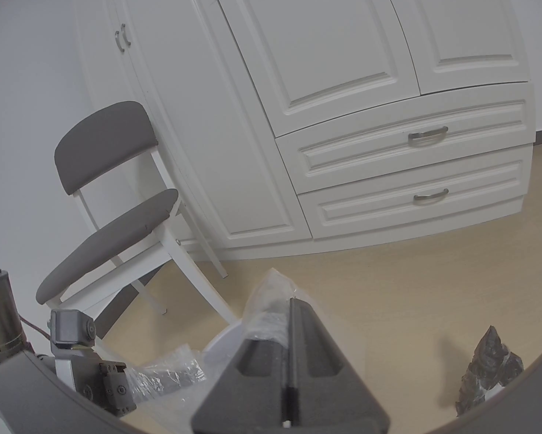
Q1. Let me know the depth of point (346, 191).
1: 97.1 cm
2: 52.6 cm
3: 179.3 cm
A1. 2

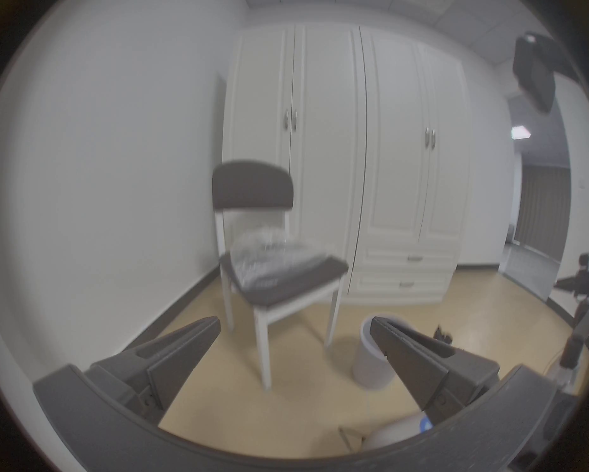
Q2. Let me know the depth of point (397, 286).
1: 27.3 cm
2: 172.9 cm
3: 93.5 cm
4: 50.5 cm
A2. 3

